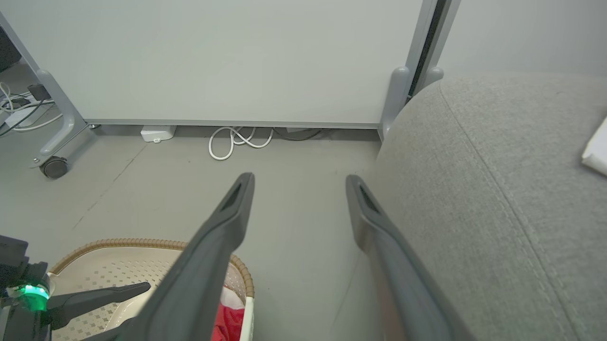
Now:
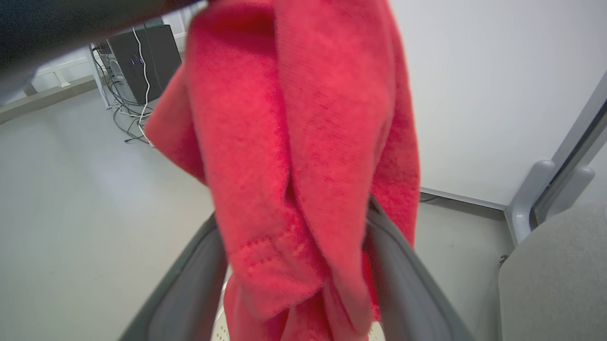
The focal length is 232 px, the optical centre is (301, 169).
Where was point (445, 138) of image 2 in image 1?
[306, 58]
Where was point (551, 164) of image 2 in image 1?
[406, 70]
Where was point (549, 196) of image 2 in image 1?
hidden
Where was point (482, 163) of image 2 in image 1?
[347, 81]
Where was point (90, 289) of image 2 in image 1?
out of view
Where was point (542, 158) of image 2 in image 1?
[398, 66]
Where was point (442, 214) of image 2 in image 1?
[326, 146]
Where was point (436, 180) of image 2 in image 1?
[311, 110]
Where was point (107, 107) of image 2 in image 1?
out of view
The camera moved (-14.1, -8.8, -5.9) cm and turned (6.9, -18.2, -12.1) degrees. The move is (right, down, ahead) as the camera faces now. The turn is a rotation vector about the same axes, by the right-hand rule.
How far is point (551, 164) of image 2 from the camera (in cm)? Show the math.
Match in image 1: (406, 70)
Lens distortion: too large to triangulate
Depth by eye ≈ 51.1 cm
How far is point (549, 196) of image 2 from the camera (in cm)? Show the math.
Match in image 1: hidden, so can't triangulate
Depth by eye ≈ 55.6 cm
